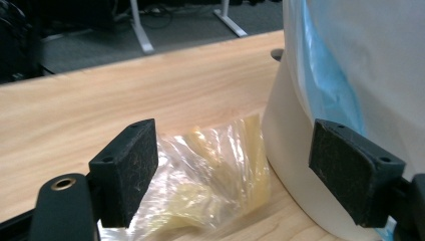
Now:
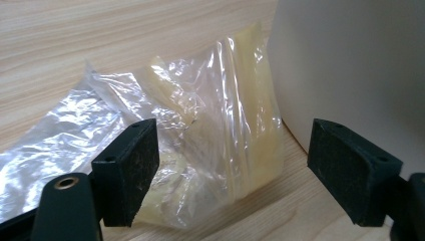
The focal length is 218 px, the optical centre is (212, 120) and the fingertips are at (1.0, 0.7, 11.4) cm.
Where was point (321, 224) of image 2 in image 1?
[293, 232]
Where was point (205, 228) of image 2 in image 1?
[225, 232]
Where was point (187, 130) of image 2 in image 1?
[214, 171]
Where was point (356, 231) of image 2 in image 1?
[314, 237]
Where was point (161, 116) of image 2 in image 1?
[198, 162]
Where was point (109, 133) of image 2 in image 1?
[163, 171]
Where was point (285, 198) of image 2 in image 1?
[272, 216]
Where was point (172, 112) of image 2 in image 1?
[205, 160]
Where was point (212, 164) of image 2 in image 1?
[229, 193]
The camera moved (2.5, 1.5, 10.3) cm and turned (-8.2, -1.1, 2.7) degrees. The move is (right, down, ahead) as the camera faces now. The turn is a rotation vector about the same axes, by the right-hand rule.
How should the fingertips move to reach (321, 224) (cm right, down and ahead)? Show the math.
Same point in image 1: (293, 232)
Lens distortion: small
Without the rotation = (293, 232) rotated by (8.2, 1.1, -2.7) degrees = (297, 192)
Parallax in y = 192 - 224 = -32 px
Pixels from centre = 192 - 120 = 72 px
Depth = (focal length × move down - pixels from centre × move ahead) / parallax = (218 × 1.5 - 72 × 10.3) / (-32) = (327 - 741.6) / (-32) = -414.6 / (-32) = 13.0 cm
Right of the camera = (x - centre x) × depth / focal length = (321 - 212) × 13.0 / 218 = 6.5 cm
Down from the camera = (y - centre y) × depth / focal length = (224 - 120) × 13.0 / 218 = 6.2 cm
From the fingertips = (right, down, depth) - fingertips = (6.5, 6.2, 13.0) - (1.0, 0.7, 11.4) = (5.5, 5.5, 1.6) cm
Between the fingers? no
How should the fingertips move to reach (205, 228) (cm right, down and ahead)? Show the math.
Same point in image 1: (225, 232)
Lens distortion: small
Without the rotation = (225, 232) rotated by (8.2, 1.1, -2.7) degrees = (233, 194)
Parallax in y = 194 - 228 = -34 px
Pixels from centre = 194 - 120 = 74 px
Depth = (focal length × move down - pixels from centre × move ahead) / parallax = (218 × 1.5 - 74 × 10.3) / (-34) = (327 - 762.2) / (-34) = -435.2 / (-34) = 12.8 cm
Right of the camera = (x - centre x) × depth / focal length = (205 - 212) × 12.8 / 218 = -0.4 cm
Down from the camera = (y - centre y) × depth / focal length = (228 - 120) × 12.8 / 218 = 6.3 cm
From the fingertips = (right, down, depth) - fingertips = (-0.4, 6.3, 12.8) - (1.0, 0.7, 11.4) = (-1.4, 5.6, 1.4) cm
Between the fingers? no
